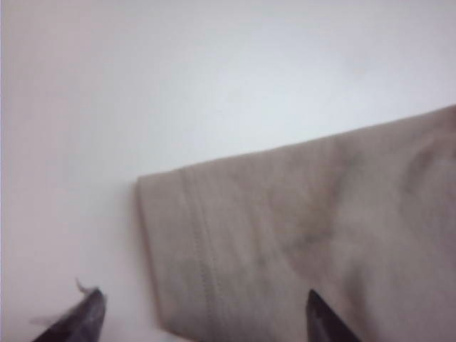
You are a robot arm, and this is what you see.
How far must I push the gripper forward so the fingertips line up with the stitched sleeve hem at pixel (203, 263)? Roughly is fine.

0.05 metres along the approach axis.

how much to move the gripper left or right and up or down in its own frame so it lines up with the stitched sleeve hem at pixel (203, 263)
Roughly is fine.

Go 0.01 metres left and 0.03 metres down.

